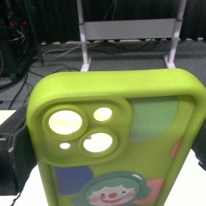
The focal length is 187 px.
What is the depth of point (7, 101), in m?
1.445
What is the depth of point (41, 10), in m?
1.892
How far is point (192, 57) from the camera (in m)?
1.744
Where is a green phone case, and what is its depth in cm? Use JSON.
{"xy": [117, 142], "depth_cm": 7.8}
